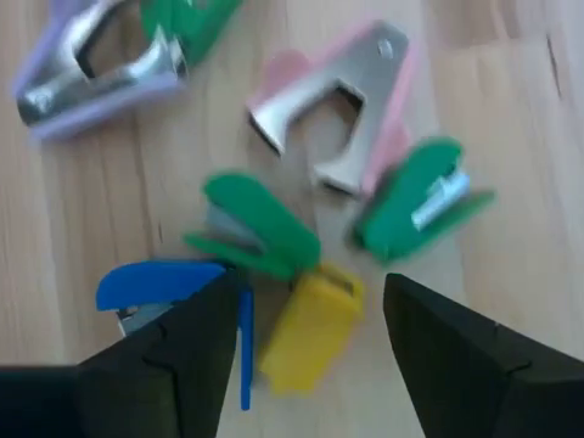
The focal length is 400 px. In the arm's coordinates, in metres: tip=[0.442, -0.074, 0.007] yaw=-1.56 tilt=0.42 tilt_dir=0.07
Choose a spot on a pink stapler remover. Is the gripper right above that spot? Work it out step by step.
Pink stapler remover: at (365, 66)
Where the gripper would land: (313, 287)
Offset right in the picture ~ 0.016 m
Offset up in the picture ~ 0.064 m
Picture right, in the arm's axes = (cos(yaw), sin(yaw)) = (cos(-1.56), sin(-1.56)) = (0.011, -1.000)
Picture up, in the arm's axes = (-sin(yaw), cos(yaw)) = (1.000, 0.011)
Move = offset right * picture right + offset up * picture up = 0.016 * (0.011, -1.000) + 0.064 * (1.000, 0.011) = (0.064, -0.015) m
Target = tip + move = (0.442, -0.074) + (0.064, -0.015) = (0.506, -0.089) m
Distance to move = sqrt(0.064**2 + (-0.015)**2) = 0.066 m
Lined up (within 0.02 m)? 0.066 >= 0.02, so no
